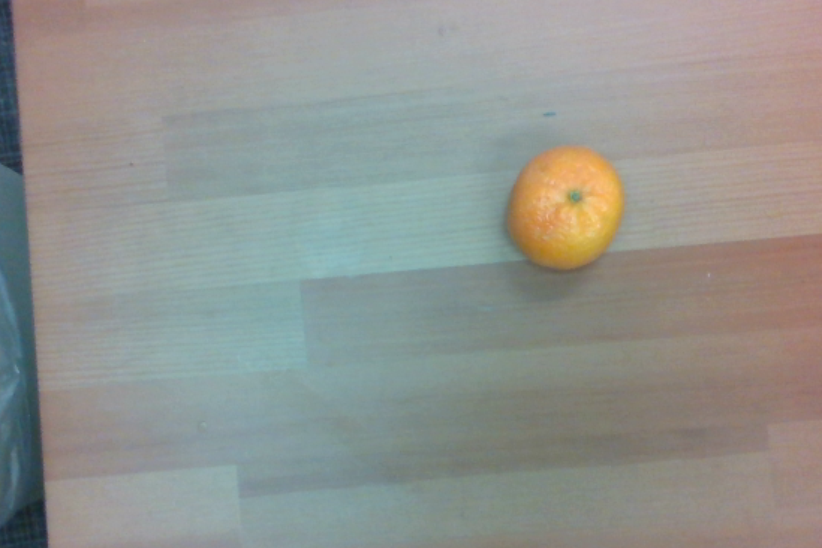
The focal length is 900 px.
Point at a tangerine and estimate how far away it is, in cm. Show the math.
Position in the image: (565, 208)
Edge pixels: (565, 147), (565, 270)
Span in the image = 270 - 147 = 123 px
Actual span ~ 5.4 cm
Depth = focal length * actual span / span in the image = 900 * 5.4 / 123 = 39.5 cm
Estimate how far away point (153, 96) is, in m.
0.444
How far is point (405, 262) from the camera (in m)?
0.437
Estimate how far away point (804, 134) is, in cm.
43.4
